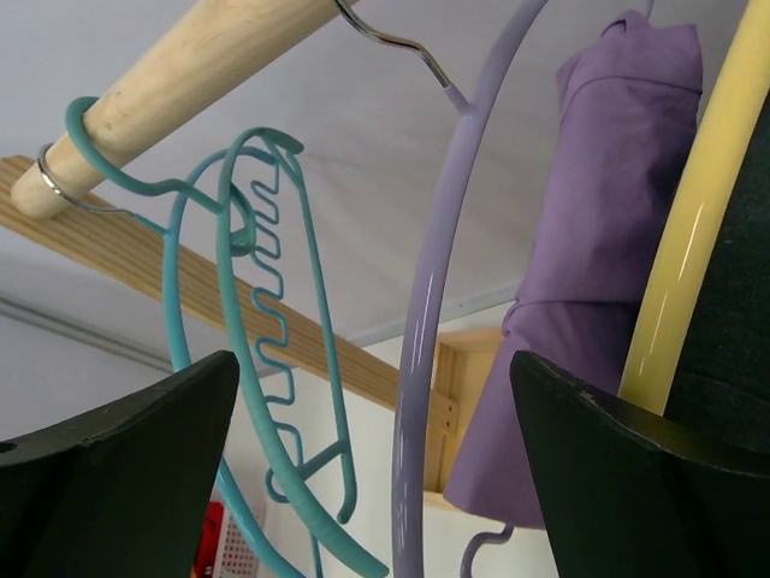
Relative to the gripper, the wooden rail located at (205, 60) is on the left.
Seen from the camera, the wooden rail located at (205, 60) lies at a depth of 16.2 cm.
